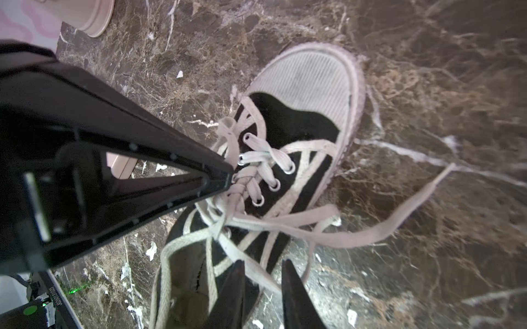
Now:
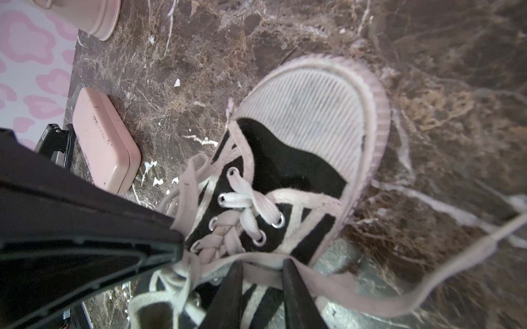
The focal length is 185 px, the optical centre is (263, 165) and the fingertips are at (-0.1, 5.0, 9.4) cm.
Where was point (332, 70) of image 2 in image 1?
[325, 51]
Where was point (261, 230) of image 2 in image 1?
[276, 178]
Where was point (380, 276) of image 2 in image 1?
[364, 210]
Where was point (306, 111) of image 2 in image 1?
[307, 82]
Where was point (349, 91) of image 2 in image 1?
[339, 64]
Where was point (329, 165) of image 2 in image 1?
[326, 118]
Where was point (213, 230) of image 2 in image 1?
[236, 181]
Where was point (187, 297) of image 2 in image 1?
[221, 229]
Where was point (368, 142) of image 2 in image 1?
[353, 100]
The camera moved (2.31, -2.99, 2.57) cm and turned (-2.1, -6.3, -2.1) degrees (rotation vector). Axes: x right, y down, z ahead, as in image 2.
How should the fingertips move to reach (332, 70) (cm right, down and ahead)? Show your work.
In image 1: (325, 51)
Lens distortion: small, but non-square pixels can throw off triangulation
Estimated depth ≈ 8.4 cm
Right of the camera ≈ 3.2 cm
Down from the camera ≈ -4.1 cm
Offset = (right, down, depth) - fingertips = (3.2, -4.1, 8.4) - (-0.1, 5.0, 9.4) = (3.3, -9.1, -1.0) cm
Between the fingers? no
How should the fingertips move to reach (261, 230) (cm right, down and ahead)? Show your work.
In image 1: (276, 178)
Lens distortion: small
Without the rotation = (276, 178) rotated by (2.1, 6.3, 2.1) degrees = (296, 172)
Parallax in y = 172 - 230 = -58 px
Pixels from centre = 172 - 165 = 7 px
Depth = (focal length · move down - pixels from centre · move ahead) / parallax = (185 · (-2.99) - 7 · 2.57) / (-58) = (-553.15 - 17.99) / (-58) = -571.14 / (-58) = 9.8 cm
Right of the camera ≈ -0.1 cm
Down from the camera ≈ 3.2 cm
Offset = (right, down, depth) - fingertips = (-0.1, 3.2, 9.8) - (-0.1, 5.0, 9.4) = (0.0, -1.8, 0.4) cm
Between the fingers? maybe
